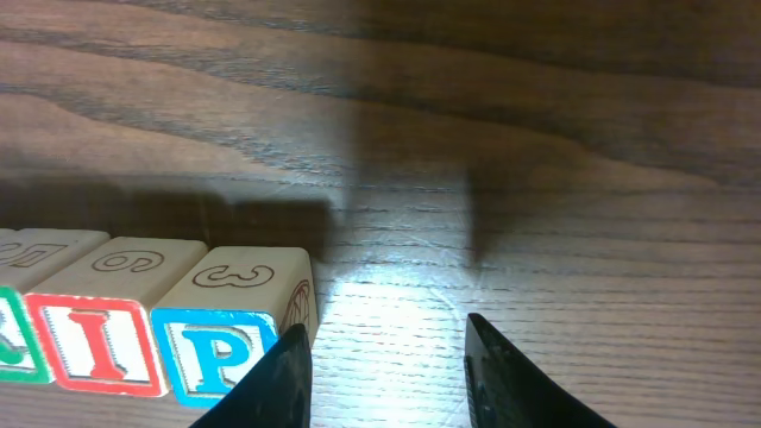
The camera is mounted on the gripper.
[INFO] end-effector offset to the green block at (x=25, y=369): 3.5 in to the left, 0.2 in down and 0.0 in back.
